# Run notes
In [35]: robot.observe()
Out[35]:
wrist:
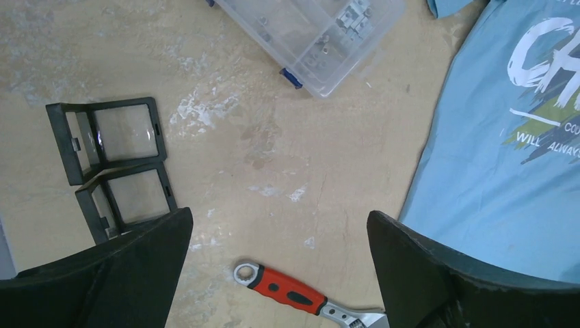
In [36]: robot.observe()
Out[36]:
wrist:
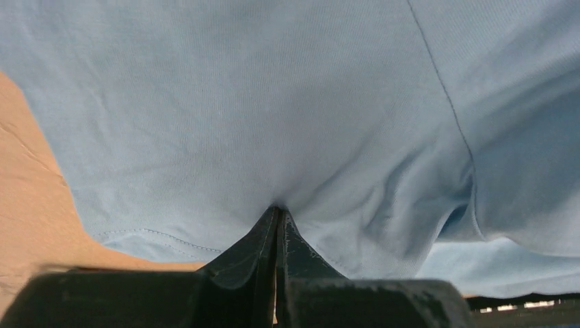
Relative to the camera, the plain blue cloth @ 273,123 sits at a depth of 109 millimetres.
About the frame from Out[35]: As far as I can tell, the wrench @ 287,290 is 380 millimetres from the camera.
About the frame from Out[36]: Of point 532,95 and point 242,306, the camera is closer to point 242,306.
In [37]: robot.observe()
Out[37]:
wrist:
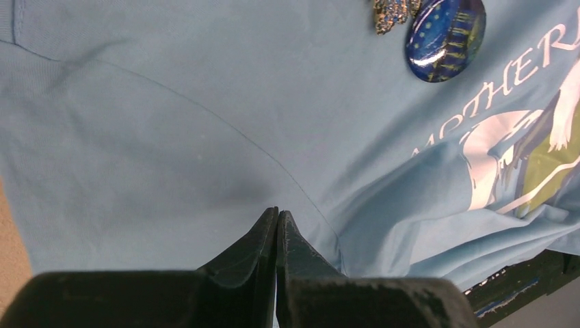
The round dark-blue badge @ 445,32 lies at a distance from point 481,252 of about 187 millimetres.
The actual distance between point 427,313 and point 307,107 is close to 121 millimetres.
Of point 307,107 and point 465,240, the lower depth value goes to point 307,107.
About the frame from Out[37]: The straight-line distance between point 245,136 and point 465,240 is 191 millimetres.
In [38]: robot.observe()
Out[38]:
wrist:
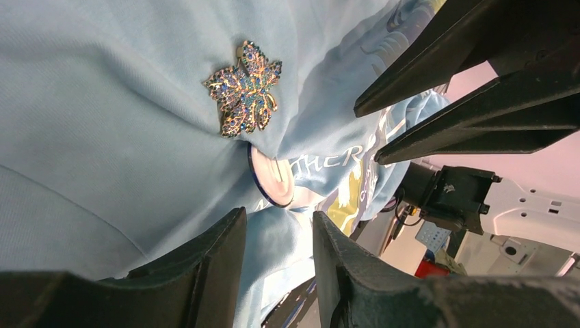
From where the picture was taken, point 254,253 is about 169 millimetres away.
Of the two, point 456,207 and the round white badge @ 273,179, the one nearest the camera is the round white badge @ 273,179.
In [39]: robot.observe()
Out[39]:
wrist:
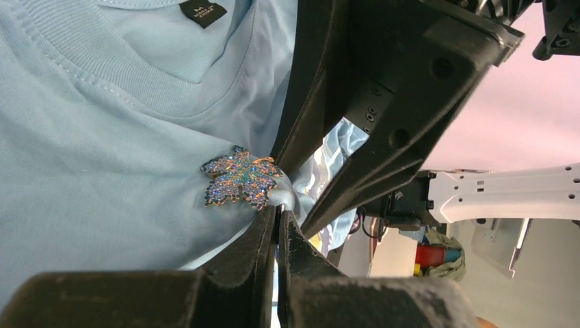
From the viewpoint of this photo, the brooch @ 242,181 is 146 millimetres away.
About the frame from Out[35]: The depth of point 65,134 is 236 millimetres.
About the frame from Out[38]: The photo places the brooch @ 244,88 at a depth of 130 millimetres.
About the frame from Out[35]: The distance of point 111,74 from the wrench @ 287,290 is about 324 millimetres.
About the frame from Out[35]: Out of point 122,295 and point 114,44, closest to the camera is point 122,295.
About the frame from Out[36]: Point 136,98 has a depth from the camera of 103 millimetres.
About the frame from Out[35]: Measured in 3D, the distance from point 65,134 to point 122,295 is 210 millimetres.
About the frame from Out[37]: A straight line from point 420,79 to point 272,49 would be 81 millimetres long.
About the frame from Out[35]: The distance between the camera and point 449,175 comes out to 405 millimetres.
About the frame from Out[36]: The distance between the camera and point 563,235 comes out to 108 millimetres.
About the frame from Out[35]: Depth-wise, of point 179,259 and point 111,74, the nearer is point 179,259.
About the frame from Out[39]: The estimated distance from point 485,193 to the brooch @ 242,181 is 358 millimetres.
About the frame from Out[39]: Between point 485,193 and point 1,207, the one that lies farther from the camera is point 485,193.
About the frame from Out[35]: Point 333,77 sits 311 millimetres from the camera.
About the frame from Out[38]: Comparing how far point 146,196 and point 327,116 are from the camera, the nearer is point 146,196.
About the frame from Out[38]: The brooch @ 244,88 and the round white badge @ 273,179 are 50 millimetres apart.
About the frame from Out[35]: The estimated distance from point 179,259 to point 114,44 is 272 millimetres.
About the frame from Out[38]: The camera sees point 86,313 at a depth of 37 millimetres.
